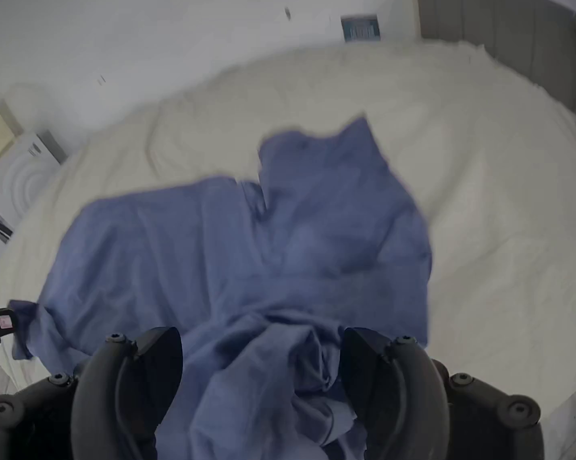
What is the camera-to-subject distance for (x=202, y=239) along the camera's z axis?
0.772 ft

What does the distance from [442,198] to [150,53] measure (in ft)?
3.913

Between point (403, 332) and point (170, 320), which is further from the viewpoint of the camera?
point (170, 320)

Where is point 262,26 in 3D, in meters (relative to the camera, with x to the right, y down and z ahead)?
(-0.078, -0.858, 0.708)

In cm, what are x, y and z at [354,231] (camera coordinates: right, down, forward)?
(5.9, 0.1, 20.0)

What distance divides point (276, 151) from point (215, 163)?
101 mm

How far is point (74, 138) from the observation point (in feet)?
2.973

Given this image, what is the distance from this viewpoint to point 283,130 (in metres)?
0.325

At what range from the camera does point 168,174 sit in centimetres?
33.2

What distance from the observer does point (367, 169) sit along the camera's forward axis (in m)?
0.245

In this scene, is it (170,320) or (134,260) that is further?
(134,260)

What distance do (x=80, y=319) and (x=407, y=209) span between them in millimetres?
395

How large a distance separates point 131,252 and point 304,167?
243 mm

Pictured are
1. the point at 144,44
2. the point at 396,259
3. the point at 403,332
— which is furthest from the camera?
the point at 144,44

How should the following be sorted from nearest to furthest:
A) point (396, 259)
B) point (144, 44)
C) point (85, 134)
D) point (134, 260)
point (396, 259), point (134, 260), point (144, 44), point (85, 134)

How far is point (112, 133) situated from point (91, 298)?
0.842 metres

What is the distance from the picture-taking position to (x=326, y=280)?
7.23 inches

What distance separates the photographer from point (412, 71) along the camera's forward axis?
1.274 ft

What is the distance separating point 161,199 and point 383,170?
295 millimetres

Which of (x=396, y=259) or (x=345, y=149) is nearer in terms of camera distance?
(x=396, y=259)

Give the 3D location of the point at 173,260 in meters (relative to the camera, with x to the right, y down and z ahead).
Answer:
(-0.125, 0.034, 0.229)

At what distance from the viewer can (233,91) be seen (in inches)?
20.48

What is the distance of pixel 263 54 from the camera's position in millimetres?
806
